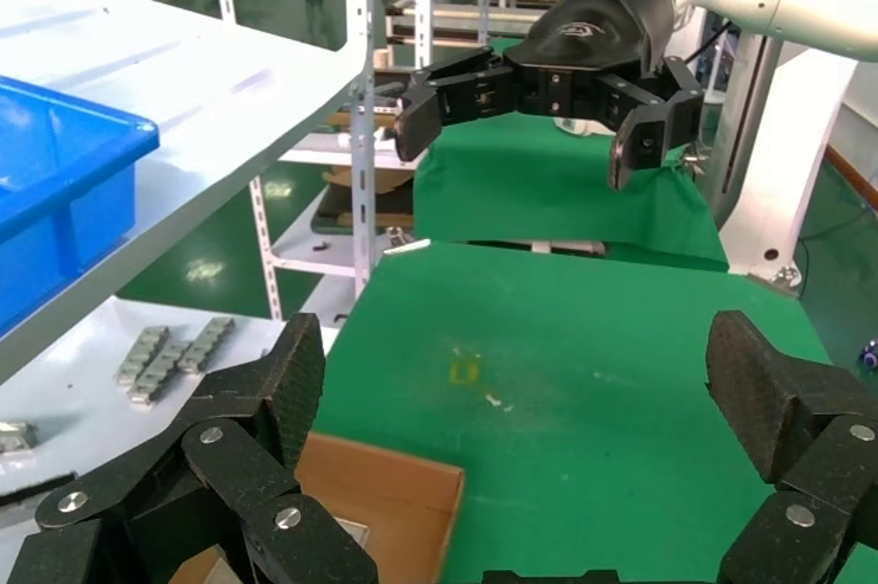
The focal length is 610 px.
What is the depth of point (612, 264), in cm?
92.0
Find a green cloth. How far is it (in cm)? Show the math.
Position in the image: (508, 185)
Edges: (417, 170), (702, 201)
Span in pixels = √((702 - 417)² + (201 - 170)²) = 287 px
Actual span ≈ 64.4 cm
Distance = focal length × actual span / span in pixels = 610 × 64.4 / 287 = 136.9 cm
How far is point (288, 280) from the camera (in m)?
2.275
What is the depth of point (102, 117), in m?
0.358
